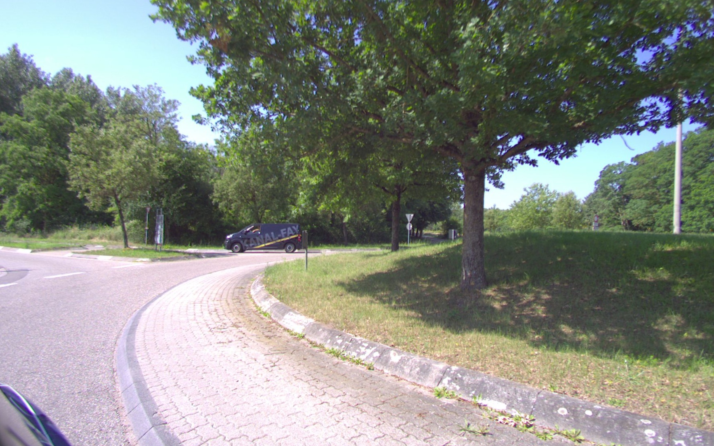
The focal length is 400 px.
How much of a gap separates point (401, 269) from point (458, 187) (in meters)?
5.16

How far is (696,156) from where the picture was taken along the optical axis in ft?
171

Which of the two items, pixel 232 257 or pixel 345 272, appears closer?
pixel 345 272

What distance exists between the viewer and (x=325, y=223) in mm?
35742

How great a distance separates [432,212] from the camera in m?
66.0

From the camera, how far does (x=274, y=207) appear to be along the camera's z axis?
96.3ft

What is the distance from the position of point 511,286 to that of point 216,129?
5.53 m

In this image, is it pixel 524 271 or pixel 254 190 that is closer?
pixel 524 271

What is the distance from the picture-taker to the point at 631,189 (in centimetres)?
6811

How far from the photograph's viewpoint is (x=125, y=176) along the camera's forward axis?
19.4 meters

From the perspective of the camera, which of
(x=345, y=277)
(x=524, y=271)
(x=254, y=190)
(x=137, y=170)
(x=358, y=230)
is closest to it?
(x=524, y=271)

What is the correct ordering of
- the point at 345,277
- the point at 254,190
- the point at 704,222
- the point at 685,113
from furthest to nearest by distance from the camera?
the point at 704,222 > the point at 254,190 > the point at 345,277 > the point at 685,113

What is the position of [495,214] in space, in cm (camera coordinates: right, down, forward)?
(2267, -133, 6595)

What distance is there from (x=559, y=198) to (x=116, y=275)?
44286 mm

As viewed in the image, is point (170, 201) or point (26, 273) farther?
point (170, 201)

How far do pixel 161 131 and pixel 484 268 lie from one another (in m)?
32.3

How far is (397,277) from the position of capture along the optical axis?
358 inches

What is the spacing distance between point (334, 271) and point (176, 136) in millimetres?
25720

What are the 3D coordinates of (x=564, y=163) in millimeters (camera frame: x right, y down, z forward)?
(3481, -978, 6781)

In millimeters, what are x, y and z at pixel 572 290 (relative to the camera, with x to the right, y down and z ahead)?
(3220, 975, 6052)

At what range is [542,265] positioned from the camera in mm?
7469

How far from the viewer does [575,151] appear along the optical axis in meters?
6.58

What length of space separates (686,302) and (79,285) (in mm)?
12756
